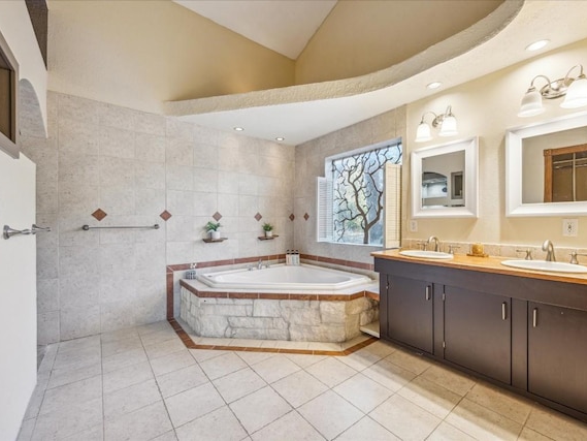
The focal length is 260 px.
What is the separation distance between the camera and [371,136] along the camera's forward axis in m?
3.17

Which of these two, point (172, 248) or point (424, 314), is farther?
point (172, 248)

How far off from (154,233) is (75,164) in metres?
1.00

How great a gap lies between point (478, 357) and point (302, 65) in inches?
165

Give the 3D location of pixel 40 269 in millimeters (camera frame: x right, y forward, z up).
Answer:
(-2394, 2608, -460)

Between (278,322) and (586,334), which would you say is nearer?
(586,334)

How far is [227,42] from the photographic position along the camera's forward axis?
3.56m

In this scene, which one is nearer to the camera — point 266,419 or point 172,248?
point 266,419

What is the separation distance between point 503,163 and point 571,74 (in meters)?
0.68

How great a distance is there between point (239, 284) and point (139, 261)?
1268 mm

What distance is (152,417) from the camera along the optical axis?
1663 mm

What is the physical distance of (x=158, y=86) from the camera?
3.14 m

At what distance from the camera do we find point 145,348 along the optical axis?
2558 millimetres

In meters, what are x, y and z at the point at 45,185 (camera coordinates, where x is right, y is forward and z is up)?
(-2.37, 2.63, 0.34)

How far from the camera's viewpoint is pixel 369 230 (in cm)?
342

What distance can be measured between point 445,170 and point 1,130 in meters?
3.09

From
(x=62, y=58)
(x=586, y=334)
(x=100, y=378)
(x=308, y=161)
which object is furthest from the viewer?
(x=308, y=161)

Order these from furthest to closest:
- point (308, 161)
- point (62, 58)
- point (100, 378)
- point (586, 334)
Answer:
point (308, 161)
point (62, 58)
point (100, 378)
point (586, 334)

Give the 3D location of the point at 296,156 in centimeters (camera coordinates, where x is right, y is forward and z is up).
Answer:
(6, 431, 104)

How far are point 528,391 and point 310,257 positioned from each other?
2765 mm

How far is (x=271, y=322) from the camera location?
2675 millimetres

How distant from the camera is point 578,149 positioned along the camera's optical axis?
175cm

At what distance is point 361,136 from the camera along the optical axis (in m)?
3.29
